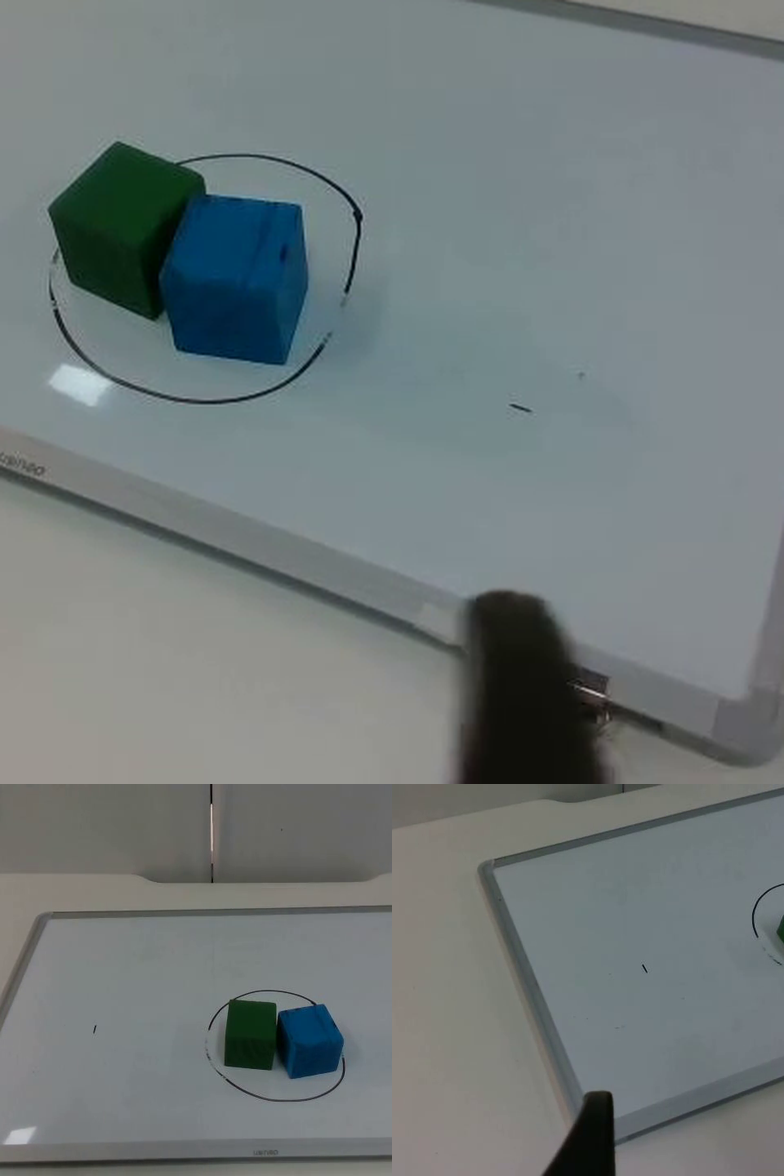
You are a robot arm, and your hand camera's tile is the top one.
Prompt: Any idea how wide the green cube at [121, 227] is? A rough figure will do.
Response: 5 cm.

